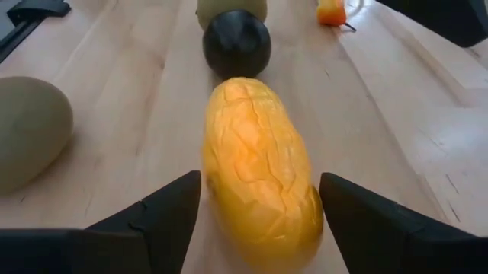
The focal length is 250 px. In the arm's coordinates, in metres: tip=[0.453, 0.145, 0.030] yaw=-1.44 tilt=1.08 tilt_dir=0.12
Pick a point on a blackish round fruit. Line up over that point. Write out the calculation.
Blackish round fruit: pixel (237, 44)
Going straight down, the gripper lands at: (266, 180)
Error right in the picture ~ -0.015 m
Error up in the picture ~ 0.122 m
Picture right, in the arm's axes = (cos(yaw), sin(yaw)) = (cos(-1.44), sin(-1.44)) = (0.130, -0.991)
Picture up, in the arm's axes = (-sin(yaw), cos(yaw)) = (0.991, 0.130)
Move = error right * picture right + error up * picture up = -0.015 * (0.130, -0.991) + 0.122 * (0.991, 0.130) = (0.119, 0.031) m
New position = tip + move = (0.453, 0.145) + (0.119, 0.031) = (0.572, 0.176) m
Length of the move = sqrt(0.119**2 + 0.031**2) = 0.123 m
Lined up before moving (within 0.02 m)? 0.123 >= 0.02, so no
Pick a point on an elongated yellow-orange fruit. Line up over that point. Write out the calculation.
Elongated yellow-orange fruit: pixel (259, 175)
Going straight down, the gripper lands at: (266, 180)
Error right in the picture ~ -0.005 m
Error up in the picture ~ -0.005 m, after correcting for the viewing angle (in raw pixels, the point is above the landing spot)
Picture right, in the arm's axes = (cos(yaw), sin(yaw)) = (cos(-1.44), sin(-1.44)) = (0.130, -0.991)
Picture up, in the arm's axes = (-sin(yaw), cos(yaw)) = (0.991, 0.130)
Move = error right * picture right + error up * picture up = -0.005 * (0.130, -0.991) + (-0.005) * (0.991, 0.130) = (-0.006, 0.004) m
New position = tip + move = (0.453, 0.145) + (-0.006, 0.004) = (0.447, 0.149) m
Length of the move = sqrt((-0.006)**2 + 0.004**2) = 0.007 m
Lined up before moving (within 0.02 m)? 0.007 < 0.02, so yes
